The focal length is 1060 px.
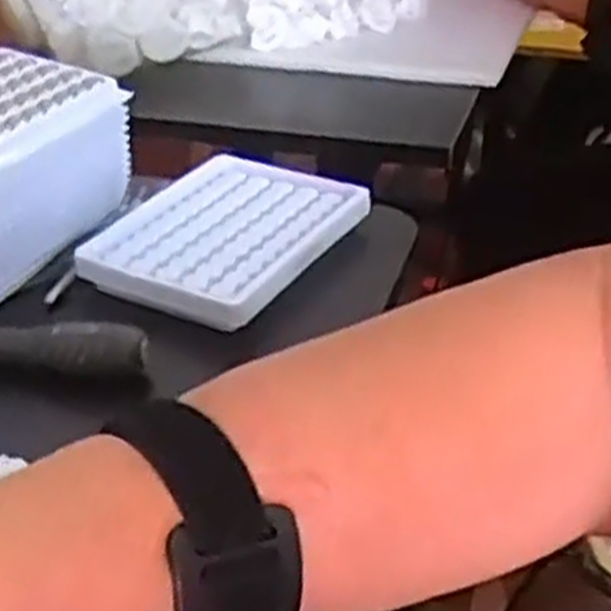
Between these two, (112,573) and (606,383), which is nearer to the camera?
(112,573)

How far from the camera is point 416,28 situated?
2.733 ft

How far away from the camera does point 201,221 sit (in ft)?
1.78

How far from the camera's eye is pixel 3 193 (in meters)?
0.47

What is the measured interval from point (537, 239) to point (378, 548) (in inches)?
33.53

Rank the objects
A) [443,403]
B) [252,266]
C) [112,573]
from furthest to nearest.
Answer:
[252,266]
[443,403]
[112,573]

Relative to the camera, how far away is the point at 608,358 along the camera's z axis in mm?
308

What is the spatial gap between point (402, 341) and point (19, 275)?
0.807 ft

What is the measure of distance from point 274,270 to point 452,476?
219 millimetres

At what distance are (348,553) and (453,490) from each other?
36 millimetres

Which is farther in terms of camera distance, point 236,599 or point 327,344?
point 327,344

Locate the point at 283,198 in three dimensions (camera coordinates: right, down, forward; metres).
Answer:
(-0.011, -0.056, 0.558)

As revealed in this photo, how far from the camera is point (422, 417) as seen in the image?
11.77 inches

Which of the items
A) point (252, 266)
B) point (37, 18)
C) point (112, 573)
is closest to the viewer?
point (112, 573)

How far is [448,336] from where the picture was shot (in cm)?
31.8

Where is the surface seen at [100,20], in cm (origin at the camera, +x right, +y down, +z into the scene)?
(-13.7, -19.1, 69.5)

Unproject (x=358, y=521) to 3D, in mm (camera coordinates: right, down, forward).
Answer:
(14, 57, 287)

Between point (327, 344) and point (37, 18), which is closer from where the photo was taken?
point (327, 344)

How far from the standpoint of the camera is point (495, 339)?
31.4 centimetres

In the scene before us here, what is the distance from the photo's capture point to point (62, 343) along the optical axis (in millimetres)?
450

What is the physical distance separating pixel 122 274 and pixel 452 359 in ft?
0.77

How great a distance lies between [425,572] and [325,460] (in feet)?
0.18

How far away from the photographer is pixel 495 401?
30.4 centimetres
